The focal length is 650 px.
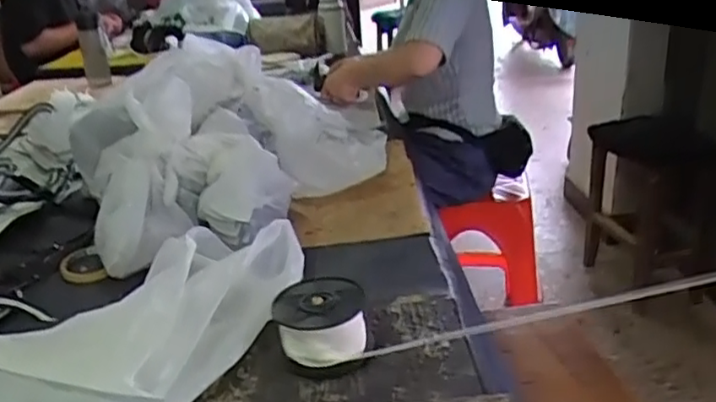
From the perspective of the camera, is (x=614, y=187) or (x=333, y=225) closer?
(x=333, y=225)

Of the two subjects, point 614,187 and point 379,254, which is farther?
point 614,187

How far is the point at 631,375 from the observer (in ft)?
5.566

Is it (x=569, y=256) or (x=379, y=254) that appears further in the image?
(x=569, y=256)

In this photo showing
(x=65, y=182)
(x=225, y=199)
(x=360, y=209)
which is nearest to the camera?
(x=225, y=199)

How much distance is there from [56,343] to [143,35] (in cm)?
175.0

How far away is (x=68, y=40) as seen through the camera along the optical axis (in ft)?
7.693

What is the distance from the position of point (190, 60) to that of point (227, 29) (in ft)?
3.738

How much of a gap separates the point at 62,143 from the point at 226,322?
0.792 meters

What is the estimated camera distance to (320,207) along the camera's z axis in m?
1.035

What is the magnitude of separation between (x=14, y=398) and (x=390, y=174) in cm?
67.7

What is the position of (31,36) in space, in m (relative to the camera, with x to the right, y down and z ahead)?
(-1.207, -0.607, 2.398)

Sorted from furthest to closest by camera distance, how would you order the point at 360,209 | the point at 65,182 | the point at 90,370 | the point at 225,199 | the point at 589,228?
1. the point at 589,228
2. the point at 65,182
3. the point at 360,209
4. the point at 225,199
5. the point at 90,370

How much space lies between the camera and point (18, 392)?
0.625 metres

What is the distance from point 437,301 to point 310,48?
4.890 feet

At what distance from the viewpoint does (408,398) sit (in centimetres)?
58.7

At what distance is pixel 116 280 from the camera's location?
907mm

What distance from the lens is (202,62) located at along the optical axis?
1.142 meters

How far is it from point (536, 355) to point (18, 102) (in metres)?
1.614

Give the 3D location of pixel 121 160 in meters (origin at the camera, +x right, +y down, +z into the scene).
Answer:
(-0.349, -0.060, 0.955)

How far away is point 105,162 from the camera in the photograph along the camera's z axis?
38.04 inches

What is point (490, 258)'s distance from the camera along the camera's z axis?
2054 mm

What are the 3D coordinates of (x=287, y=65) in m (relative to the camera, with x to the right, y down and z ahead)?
(-0.198, -0.380, 1.818)
